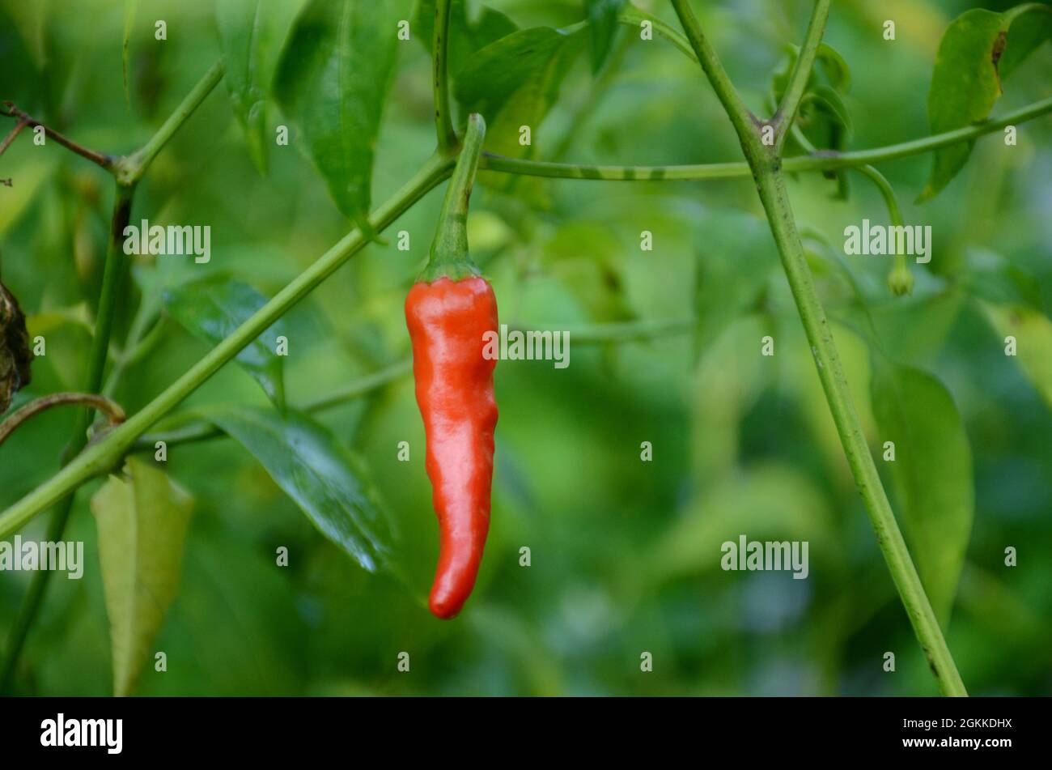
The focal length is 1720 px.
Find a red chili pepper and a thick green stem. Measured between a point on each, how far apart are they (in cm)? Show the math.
Red chili pepper: at (456, 384), depth: about 27.5 cm
Thick green stem: at (855, 436), depth: about 26.4 cm
Gap across the image: about 6.3 cm
Depth gap = 27.5 - 26.4 = 1.1 cm
Total distance = sqrt(gap across the image^2 + depth gap^2) = sqrt(6.3^2 + 1.1^2) = 6.4 cm
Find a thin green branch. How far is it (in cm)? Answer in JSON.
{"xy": [167, 129], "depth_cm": 28.9}
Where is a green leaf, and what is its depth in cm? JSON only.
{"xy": [928, 474], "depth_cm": 32.5}
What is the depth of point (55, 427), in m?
0.393
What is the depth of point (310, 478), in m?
0.296
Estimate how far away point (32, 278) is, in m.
0.405
